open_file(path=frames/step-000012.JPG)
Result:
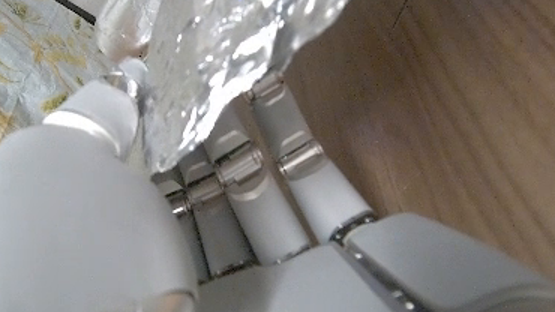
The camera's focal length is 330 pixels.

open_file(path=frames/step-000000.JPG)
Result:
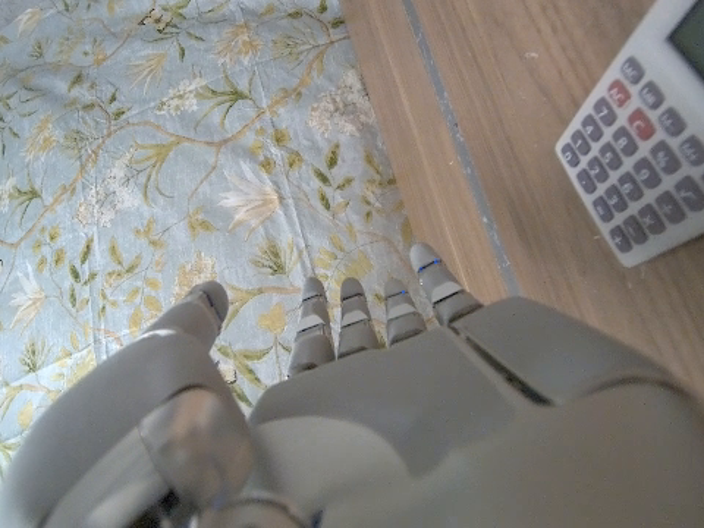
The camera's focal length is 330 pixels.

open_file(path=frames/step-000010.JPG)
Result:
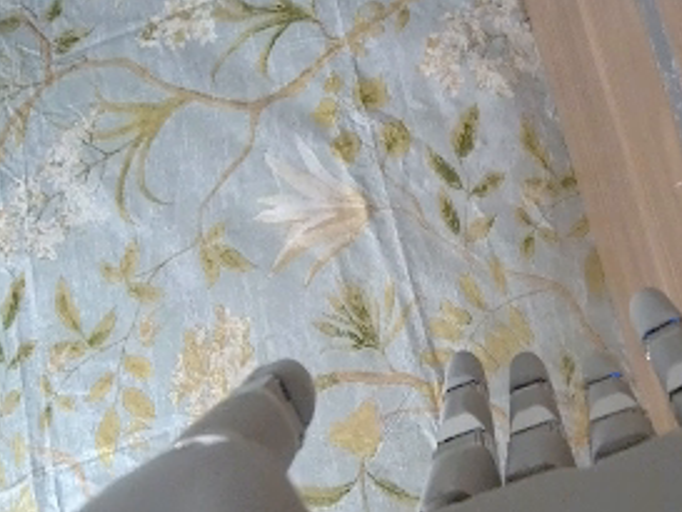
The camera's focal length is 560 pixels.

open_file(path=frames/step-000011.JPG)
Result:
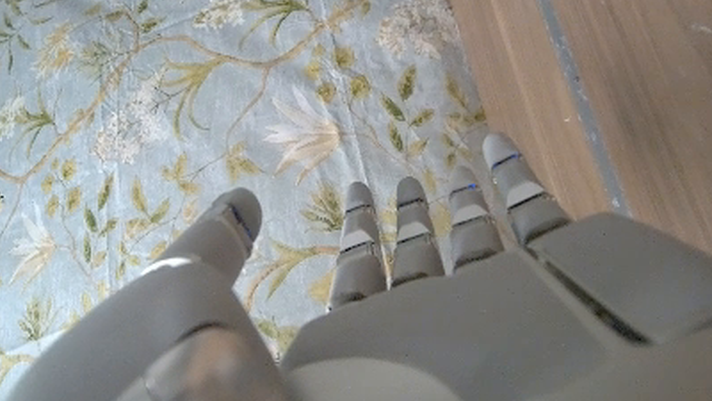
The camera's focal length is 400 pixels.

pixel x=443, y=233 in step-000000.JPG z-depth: 37 centimeters
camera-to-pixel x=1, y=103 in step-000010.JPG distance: 67 centimeters
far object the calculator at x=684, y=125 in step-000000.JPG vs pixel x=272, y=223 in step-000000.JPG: pixel x=272, y=223 in step-000000.JPG
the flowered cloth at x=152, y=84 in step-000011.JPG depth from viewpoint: 58 centimeters
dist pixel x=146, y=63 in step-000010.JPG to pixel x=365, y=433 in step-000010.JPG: 40 centimeters
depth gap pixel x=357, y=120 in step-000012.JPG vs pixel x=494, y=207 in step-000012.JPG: 7 centimeters
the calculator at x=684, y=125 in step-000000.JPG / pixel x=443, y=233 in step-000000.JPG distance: 27 centimeters
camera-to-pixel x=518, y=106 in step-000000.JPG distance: 19 centimeters
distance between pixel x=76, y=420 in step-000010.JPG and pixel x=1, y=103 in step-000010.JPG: 33 centimeters
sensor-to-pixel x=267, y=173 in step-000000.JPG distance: 52 centimeters
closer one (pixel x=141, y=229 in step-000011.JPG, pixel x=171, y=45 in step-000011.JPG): pixel x=141, y=229 in step-000011.JPG
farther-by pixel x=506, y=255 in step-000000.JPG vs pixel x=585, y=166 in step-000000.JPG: 10 centimeters
